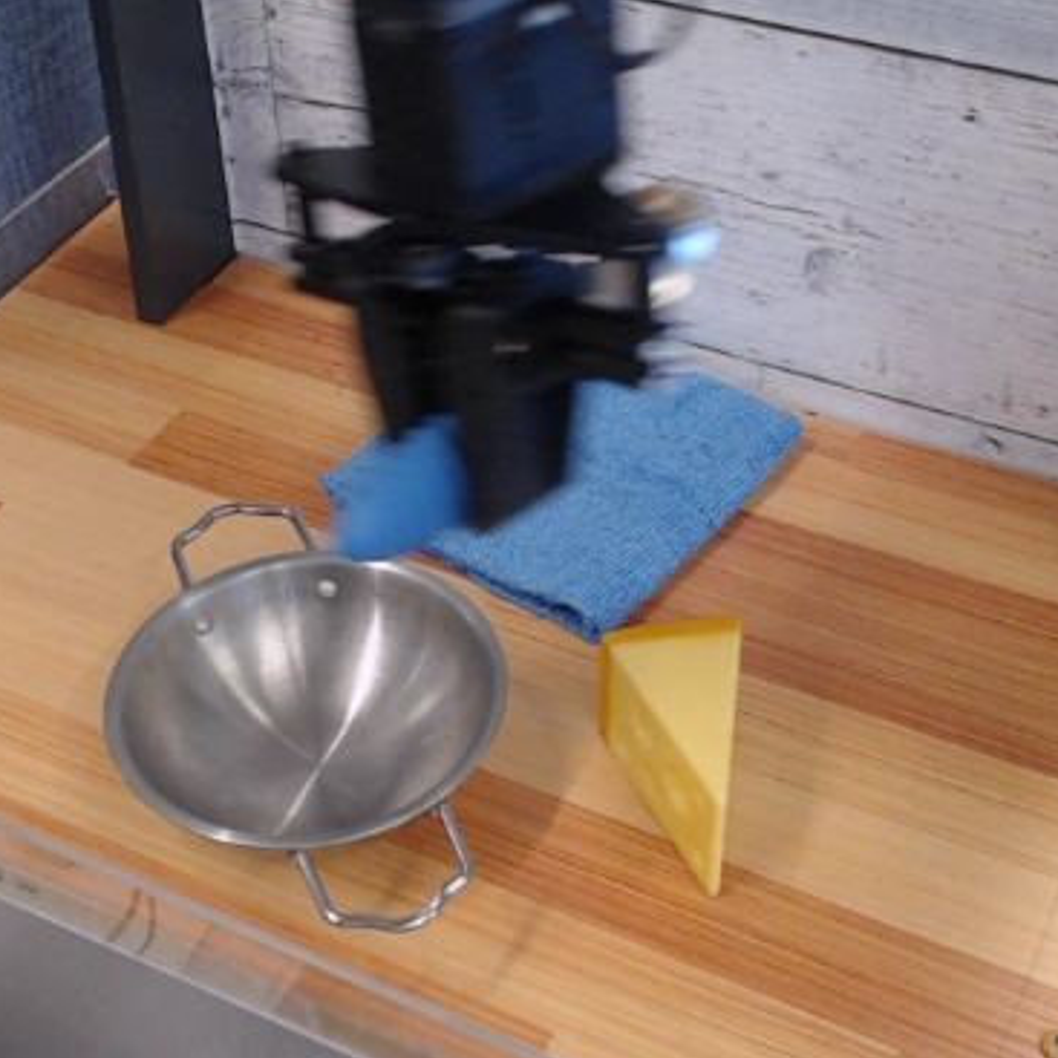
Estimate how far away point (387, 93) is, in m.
0.33
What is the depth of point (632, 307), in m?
0.32
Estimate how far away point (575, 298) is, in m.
0.34
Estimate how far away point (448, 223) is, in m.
0.33
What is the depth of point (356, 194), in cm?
34.6
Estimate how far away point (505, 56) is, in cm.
31.8
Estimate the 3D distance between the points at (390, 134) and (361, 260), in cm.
3.3
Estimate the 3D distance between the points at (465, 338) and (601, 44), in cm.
6.2
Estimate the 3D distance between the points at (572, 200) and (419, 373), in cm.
5.0
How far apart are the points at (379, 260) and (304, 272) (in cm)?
3.0
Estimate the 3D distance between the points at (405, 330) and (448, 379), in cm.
1.8
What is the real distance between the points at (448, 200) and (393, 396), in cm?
4.8
